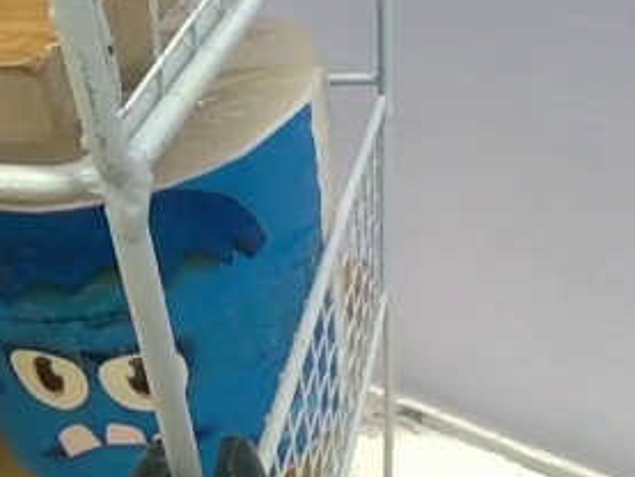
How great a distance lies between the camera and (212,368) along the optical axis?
0.691 ft

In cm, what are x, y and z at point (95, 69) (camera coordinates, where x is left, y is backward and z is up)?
(2.2, -8.8, 1.6)

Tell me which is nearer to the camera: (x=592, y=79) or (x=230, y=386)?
(x=230, y=386)

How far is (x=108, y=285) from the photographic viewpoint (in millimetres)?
196

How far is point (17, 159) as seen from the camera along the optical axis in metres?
0.098

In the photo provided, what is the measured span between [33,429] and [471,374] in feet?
1.317

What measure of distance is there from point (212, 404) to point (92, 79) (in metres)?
0.139

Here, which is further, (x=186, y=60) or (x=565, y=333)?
(x=565, y=333)

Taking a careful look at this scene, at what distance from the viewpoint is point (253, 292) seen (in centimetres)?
21.0

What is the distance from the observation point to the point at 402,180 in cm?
53.7

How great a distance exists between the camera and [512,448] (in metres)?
0.581

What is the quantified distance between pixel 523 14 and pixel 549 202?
3.93 inches

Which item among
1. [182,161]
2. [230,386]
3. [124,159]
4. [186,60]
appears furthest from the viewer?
[230,386]

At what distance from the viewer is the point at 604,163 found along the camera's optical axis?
1.508 feet

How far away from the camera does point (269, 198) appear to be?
20.4 cm

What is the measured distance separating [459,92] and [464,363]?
0.186 meters

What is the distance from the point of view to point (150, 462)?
12.8 cm

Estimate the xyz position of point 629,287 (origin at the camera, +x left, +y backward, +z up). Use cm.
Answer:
(-16.3, -48.7, -2.7)

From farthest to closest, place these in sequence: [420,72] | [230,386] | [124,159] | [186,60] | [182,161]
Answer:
[420,72] > [230,386] > [182,161] > [186,60] > [124,159]

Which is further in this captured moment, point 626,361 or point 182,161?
point 626,361

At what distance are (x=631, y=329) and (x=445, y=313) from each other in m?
0.116

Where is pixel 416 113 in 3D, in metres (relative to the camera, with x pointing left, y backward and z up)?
(-0.053, -0.508, 0.067)

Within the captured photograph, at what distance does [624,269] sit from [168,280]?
0.345 metres
